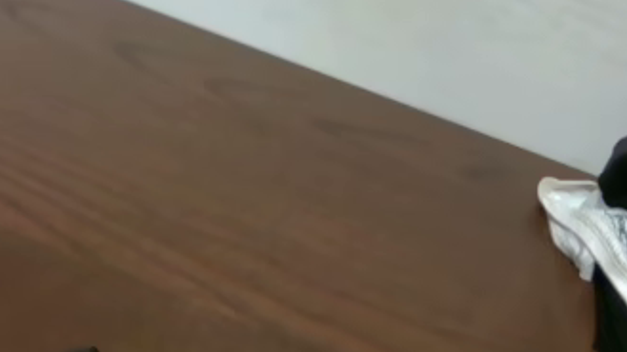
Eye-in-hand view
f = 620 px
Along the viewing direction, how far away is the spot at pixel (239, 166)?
Roughly 46.0 cm from the viewpoint.
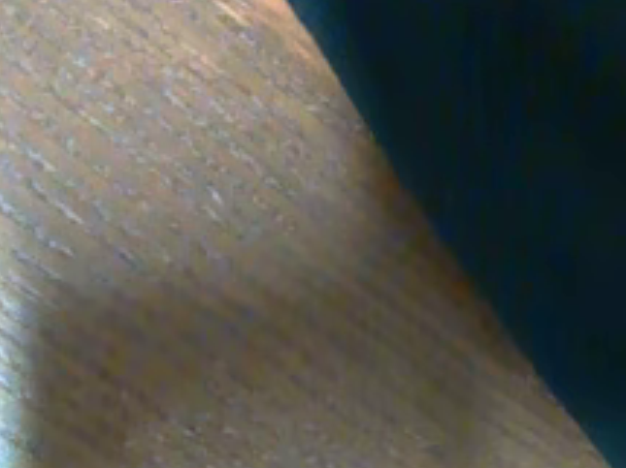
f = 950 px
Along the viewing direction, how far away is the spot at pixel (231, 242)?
Roughly 15.4 cm from the viewpoint.
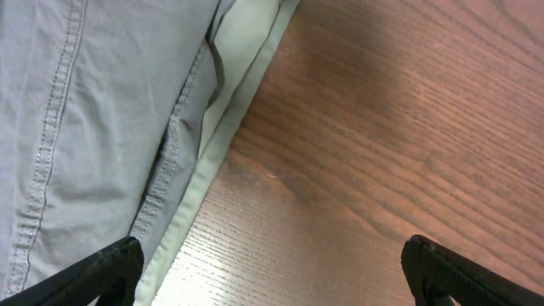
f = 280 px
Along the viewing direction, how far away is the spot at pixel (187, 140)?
Roughly 19.2 cm from the viewpoint.
